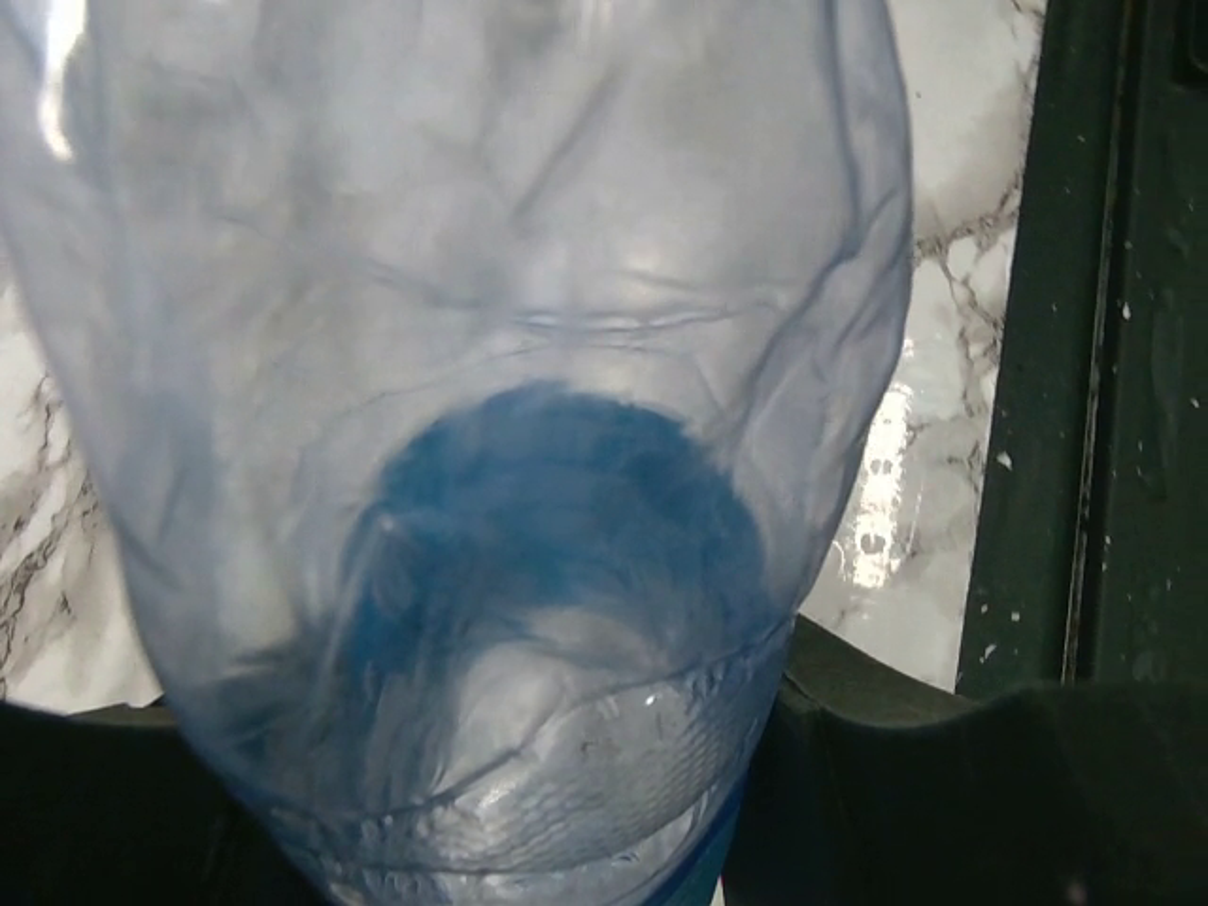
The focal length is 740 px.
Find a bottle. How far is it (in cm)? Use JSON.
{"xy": [467, 325], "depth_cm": 25.6}
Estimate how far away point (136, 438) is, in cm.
25.8
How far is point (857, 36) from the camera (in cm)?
28.1
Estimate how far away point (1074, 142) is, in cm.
27.4
